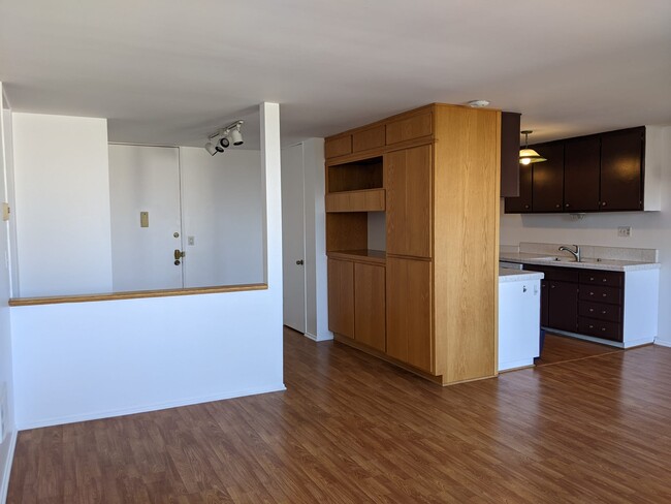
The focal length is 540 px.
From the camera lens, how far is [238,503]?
2.62 m

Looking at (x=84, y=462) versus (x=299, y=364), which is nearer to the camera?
(x=84, y=462)

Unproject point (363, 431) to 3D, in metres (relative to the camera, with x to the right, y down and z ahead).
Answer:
(0.18, 1.16, 3.47)

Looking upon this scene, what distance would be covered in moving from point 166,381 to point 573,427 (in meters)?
2.83

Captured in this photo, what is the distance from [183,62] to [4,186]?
1.46 metres

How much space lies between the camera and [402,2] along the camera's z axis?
7.34ft

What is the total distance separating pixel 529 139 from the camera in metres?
6.15

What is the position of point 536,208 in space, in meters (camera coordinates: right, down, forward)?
(2.45, -0.54, 6.56)

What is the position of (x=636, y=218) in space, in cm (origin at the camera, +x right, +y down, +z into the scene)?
(322, -36, 574)

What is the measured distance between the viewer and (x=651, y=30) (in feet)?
8.45

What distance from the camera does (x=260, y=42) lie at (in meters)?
2.73

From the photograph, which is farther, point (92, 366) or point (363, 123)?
point (363, 123)

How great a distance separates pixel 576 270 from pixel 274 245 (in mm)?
3456

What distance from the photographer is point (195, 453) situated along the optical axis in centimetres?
317

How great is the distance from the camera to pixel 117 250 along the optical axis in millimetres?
6141

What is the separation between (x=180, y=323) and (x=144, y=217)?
2.64 m

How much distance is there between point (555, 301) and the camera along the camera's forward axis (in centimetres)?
604

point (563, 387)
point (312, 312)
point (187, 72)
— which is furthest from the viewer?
point (312, 312)

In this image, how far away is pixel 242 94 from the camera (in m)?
3.86

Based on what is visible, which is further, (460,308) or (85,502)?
(460,308)

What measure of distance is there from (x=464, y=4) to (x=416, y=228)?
2.28 metres

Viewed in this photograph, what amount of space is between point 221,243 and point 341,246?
1644mm

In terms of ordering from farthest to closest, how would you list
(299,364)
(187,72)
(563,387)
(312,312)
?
(312,312)
(299,364)
(563,387)
(187,72)
